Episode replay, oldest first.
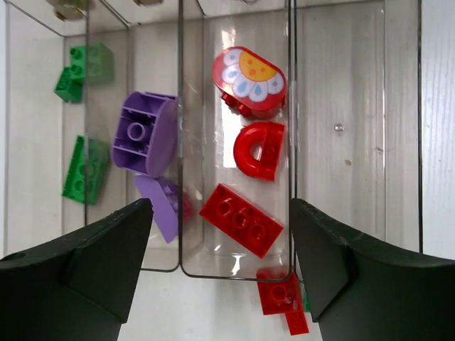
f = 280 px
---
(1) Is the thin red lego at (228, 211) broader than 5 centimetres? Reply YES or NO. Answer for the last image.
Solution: NO
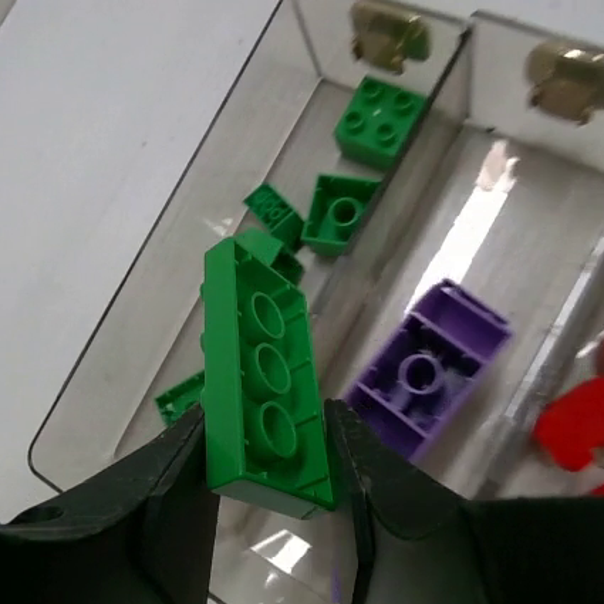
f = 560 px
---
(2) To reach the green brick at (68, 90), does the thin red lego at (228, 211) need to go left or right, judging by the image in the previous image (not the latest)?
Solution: Left
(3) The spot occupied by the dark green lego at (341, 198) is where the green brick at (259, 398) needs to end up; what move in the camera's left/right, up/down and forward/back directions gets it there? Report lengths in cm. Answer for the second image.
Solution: 3.0 centimetres right, 8.0 centimetres up, 13.0 centimetres forward
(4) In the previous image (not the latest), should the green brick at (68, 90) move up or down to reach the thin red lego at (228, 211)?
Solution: Down
